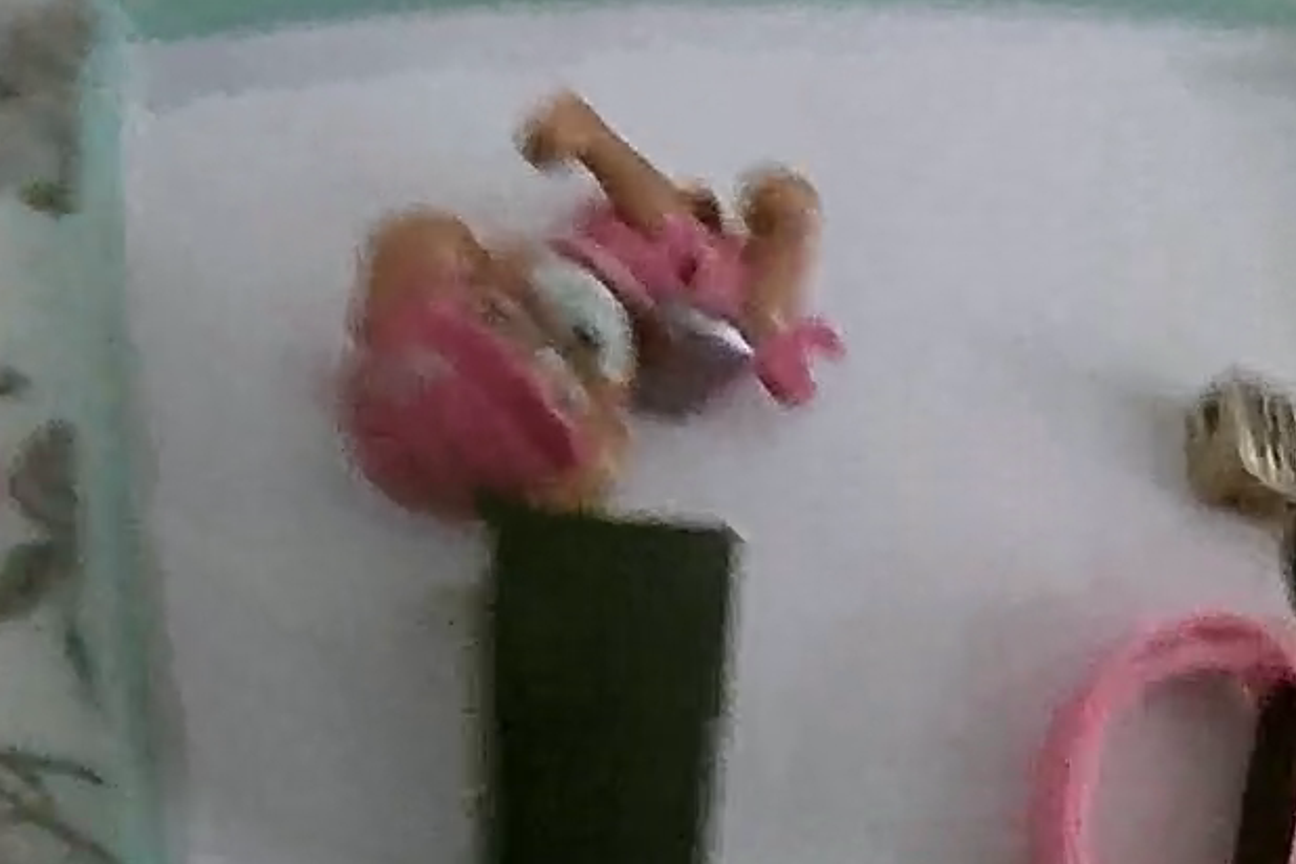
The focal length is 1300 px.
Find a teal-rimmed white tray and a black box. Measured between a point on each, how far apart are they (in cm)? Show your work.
Teal-rimmed white tray: pixel (118, 485), depth ~ 16.7 cm
Black box: pixel (607, 747), depth ~ 14.9 cm
Difference in the image plane ~ 7.2 cm
Depth difference = 16.7 - 14.9 = 1.8 cm
Total distance = sqrt(difference in the image plane**2 + depth difference**2) = sqrt(7.2**2 + 1.8**2) = 7.4 cm
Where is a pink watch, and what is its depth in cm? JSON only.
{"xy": [1194, 800], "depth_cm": 19.8}
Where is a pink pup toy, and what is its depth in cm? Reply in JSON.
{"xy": [544, 359], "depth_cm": 16.7}
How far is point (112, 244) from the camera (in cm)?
17.6
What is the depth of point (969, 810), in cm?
19.2
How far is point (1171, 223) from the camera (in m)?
0.232
